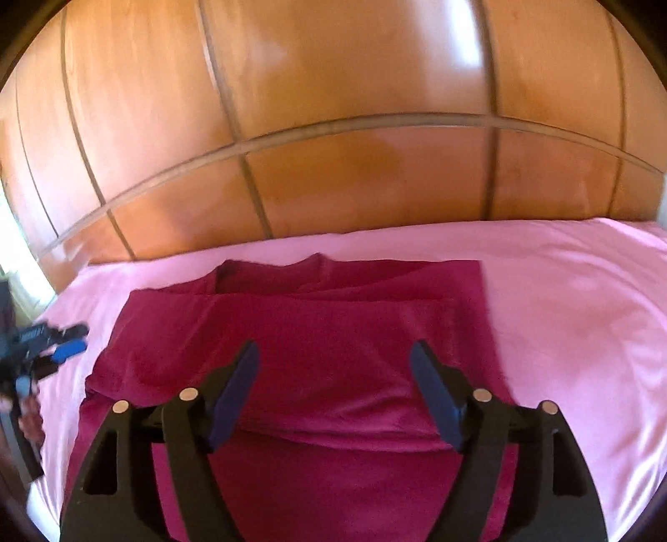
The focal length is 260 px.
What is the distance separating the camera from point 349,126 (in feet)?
1.02

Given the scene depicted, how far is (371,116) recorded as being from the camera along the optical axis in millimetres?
300

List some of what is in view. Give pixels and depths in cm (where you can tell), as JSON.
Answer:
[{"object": "glossy wooden headboard", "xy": [354, 125], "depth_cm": 31.0}, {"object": "pink bedsheet", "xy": [562, 312]}, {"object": "magenta garment", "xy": [334, 367], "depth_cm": 15.8}]

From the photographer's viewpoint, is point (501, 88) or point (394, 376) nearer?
point (394, 376)

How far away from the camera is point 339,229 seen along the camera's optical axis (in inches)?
16.52

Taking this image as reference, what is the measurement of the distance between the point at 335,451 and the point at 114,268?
2.164ft

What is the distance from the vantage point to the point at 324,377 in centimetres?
15.4

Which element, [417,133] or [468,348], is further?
[417,133]

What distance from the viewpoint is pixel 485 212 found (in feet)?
1.23

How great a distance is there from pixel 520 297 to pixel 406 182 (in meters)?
0.23

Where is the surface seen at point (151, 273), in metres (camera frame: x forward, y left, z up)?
(0.405, 0.349, 0.011)

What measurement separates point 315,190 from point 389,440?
345 millimetres

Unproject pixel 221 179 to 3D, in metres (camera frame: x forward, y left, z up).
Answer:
(0.368, 0.180, 0.161)

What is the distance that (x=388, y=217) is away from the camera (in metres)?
0.40

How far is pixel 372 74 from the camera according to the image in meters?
0.26

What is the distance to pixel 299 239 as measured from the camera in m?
0.40

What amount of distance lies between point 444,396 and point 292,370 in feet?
0.36

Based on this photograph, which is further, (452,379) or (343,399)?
(343,399)
